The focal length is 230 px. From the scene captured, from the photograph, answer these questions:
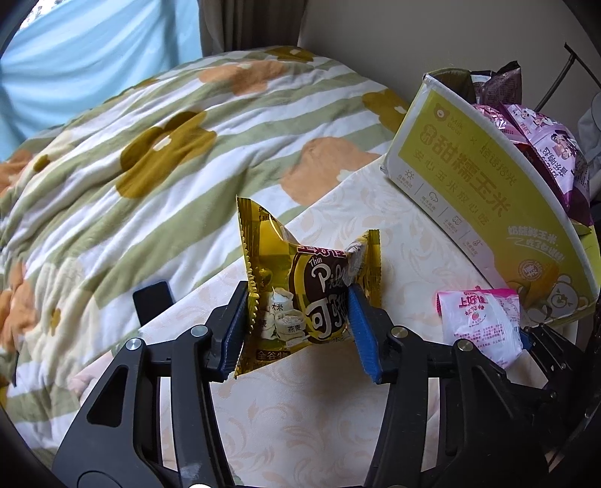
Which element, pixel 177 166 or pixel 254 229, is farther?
pixel 177 166

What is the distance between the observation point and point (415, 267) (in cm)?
19.8

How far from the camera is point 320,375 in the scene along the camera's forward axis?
0.469 feet

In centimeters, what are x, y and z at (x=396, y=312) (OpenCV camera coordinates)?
(8.1, 6.9, 17.4)

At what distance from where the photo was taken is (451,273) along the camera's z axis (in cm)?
19.8

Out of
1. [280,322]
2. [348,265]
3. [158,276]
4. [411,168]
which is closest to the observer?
[280,322]

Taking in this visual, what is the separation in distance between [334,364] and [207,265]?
0.275 metres

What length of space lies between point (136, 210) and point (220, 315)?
16.63 inches

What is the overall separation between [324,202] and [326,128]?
444 millimetres

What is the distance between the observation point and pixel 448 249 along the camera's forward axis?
0.212 meters

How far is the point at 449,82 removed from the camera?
0.192m

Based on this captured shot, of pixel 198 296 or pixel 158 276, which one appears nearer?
pixel 198 296

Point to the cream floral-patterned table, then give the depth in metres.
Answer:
(301, 413), 0.126 metres

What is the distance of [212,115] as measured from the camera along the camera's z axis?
535 mm

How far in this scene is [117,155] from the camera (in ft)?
1.409

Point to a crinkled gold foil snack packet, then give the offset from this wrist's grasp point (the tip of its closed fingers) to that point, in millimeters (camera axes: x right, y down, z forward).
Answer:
(301, 289), offset (1, -9, -28)

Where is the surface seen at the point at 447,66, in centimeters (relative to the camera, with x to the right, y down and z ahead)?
(53.8, -60.0, 54.9)

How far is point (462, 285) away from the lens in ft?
0.629

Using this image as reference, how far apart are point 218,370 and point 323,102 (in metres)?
0.755
